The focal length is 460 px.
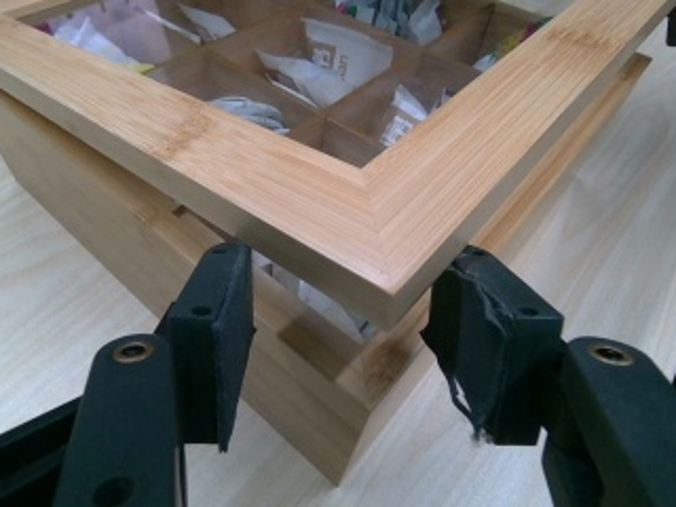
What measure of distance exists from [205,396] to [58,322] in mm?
154

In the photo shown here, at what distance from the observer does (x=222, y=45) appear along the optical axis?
20.5 centimetres

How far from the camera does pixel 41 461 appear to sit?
0.193 feet

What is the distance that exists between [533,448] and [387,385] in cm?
10.0

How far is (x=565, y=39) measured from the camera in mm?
150

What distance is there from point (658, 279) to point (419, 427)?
5.91 inches

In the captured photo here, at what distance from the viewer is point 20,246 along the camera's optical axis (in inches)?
8.35

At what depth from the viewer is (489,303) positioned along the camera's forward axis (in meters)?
0.079

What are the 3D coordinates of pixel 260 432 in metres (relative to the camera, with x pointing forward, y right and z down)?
(0.171, -0.029, 0.067)

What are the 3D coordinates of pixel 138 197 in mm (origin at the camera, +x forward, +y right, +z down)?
(133, -60, -17)

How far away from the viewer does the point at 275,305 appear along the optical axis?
106 mm

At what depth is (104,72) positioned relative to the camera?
13.7 cm

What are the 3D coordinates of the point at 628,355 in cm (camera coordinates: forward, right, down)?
(6.9, 4.2, 1.5)

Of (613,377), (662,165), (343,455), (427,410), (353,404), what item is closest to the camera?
(613,377)

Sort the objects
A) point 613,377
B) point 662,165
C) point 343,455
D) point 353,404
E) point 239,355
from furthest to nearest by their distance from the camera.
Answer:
point 662,165 > point 343,455 > point 353,404 > point 239,355 > point 613,377

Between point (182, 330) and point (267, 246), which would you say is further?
point (267, 246)

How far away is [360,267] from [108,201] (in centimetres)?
10.4

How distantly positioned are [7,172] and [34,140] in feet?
0.333

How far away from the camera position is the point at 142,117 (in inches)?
4.44

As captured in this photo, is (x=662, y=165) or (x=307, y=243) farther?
(x=662, y=165)

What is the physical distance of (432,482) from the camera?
166 mm

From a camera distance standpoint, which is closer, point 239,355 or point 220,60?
point 239,355

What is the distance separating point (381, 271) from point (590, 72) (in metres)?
0.096
